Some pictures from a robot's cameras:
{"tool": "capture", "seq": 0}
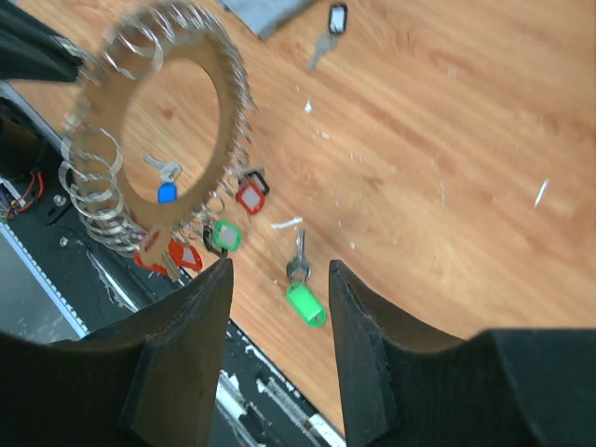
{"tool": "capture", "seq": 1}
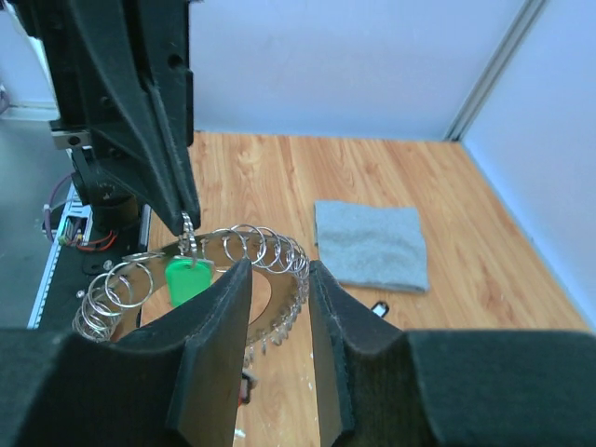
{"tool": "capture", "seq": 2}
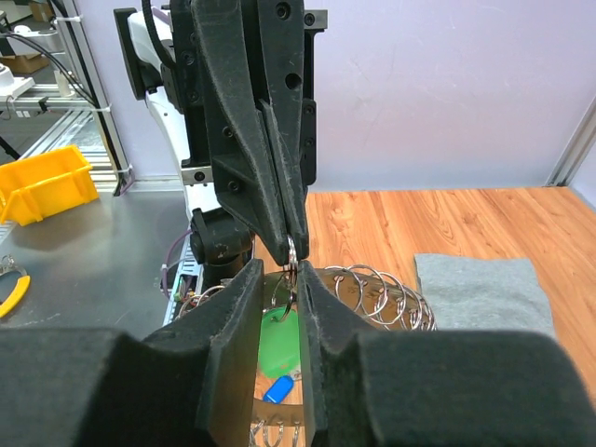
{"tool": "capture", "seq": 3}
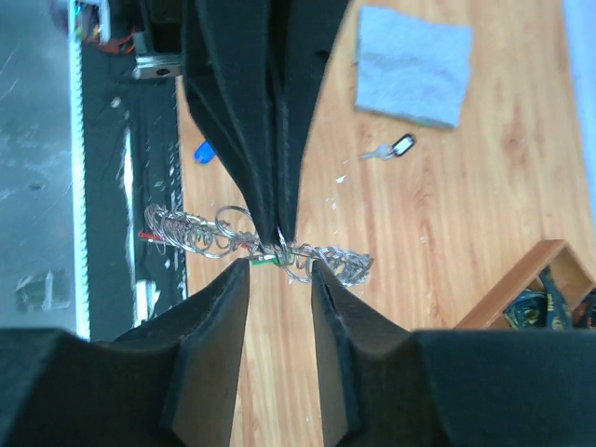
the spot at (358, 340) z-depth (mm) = 69
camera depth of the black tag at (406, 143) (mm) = 566
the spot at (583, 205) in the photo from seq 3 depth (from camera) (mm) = 644
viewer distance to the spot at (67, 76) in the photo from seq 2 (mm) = 655
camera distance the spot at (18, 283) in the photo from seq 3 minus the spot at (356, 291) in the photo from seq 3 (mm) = -102
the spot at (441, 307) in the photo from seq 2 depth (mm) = 546
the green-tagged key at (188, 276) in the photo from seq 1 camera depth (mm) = 179
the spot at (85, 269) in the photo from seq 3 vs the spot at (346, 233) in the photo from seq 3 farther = spot at (346, 233) in the photo from seq 3
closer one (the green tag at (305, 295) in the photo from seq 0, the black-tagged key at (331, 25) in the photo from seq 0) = green tag
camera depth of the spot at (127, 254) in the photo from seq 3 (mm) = 456
